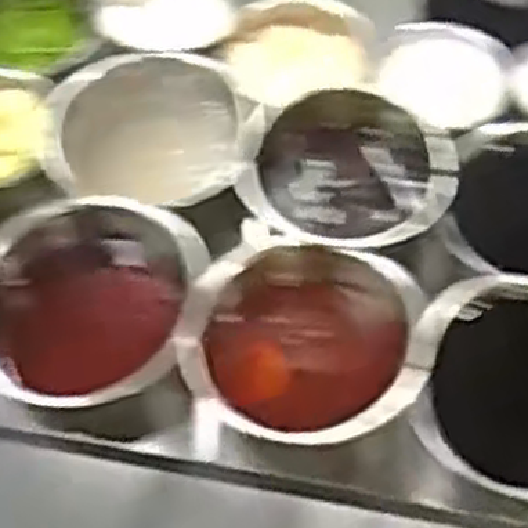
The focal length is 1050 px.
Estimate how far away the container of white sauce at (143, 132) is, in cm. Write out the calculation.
Endpoints: (47, 130), (242, 130)
True span ≈ 15.6 cm
Span in pixels = 242 − 47 = 195 px
Depth = focal length × true span / span in pixels = 1050 × 15.6 / 195 = 84.0 cm
